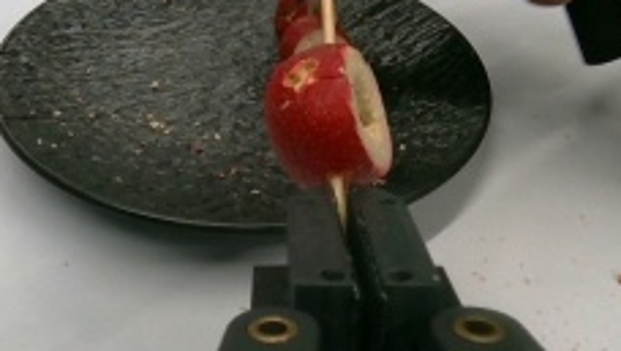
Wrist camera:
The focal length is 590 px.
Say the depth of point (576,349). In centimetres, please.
The camera is 18.8 cm from point (576,349).

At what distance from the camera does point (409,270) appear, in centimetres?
I'd estimate 8.0 cm.

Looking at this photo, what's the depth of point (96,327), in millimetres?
Looks like 176 mm.

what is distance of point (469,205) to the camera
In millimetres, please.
That's 234 mm.

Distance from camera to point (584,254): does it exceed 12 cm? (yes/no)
Yes.

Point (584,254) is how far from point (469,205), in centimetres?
Around 4.4 cm, point to point.

